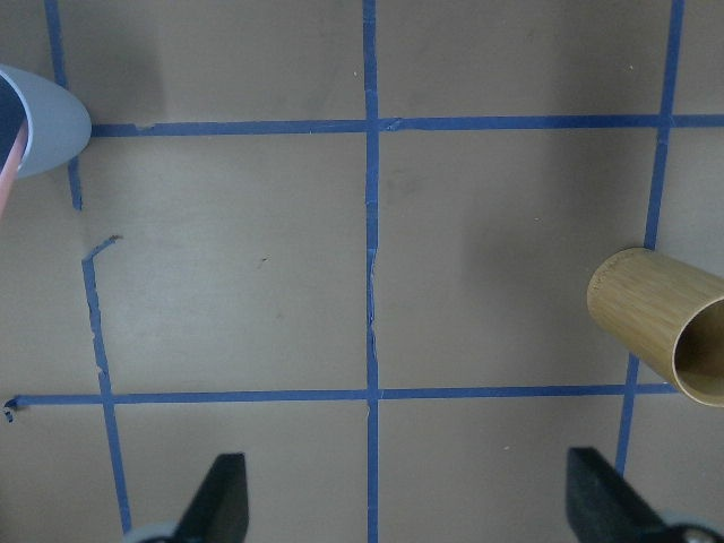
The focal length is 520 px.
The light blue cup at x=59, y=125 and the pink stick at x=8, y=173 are 0.053 m apart.
